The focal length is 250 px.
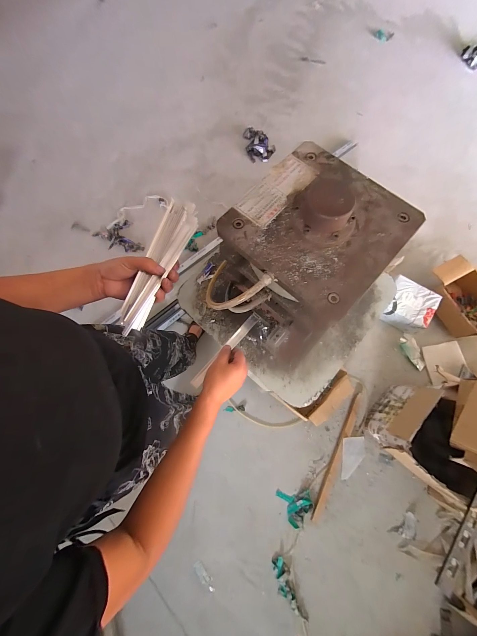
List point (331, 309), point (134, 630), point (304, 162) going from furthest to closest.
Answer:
point (134, 630), point (304, 162), point (331, 309)

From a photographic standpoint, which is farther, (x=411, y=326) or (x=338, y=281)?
(x=411, y=326)

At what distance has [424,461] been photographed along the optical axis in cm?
119.0

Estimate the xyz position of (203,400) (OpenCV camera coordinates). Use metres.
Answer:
(-0.057, 0.136, 0.406)

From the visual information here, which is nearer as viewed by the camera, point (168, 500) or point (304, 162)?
point (168, 500)

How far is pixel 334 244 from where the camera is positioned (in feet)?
1.106

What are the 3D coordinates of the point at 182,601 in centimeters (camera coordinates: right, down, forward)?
(-25.7, 129.8, 112.3)

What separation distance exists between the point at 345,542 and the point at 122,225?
2.262m

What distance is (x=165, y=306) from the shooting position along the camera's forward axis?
1440 millimetres

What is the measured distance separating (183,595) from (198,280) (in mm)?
1472

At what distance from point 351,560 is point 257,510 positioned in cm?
50.2

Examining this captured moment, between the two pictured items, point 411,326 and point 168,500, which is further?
point 411,326

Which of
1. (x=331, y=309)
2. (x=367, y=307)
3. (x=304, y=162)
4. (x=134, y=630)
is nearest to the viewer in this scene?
(x=331, y=309)

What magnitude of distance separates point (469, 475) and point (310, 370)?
3.710ft

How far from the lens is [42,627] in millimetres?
181

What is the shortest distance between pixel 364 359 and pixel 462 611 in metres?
1.125

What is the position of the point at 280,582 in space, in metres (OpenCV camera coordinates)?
(0.199, 1.248, 1.158)

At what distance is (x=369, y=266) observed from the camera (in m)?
0.334

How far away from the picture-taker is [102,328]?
561 millimetres

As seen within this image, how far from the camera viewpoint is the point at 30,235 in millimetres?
1774

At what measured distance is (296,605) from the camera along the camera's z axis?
1136mm

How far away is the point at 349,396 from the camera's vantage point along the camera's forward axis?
1.380m

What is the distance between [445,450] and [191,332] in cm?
134.6
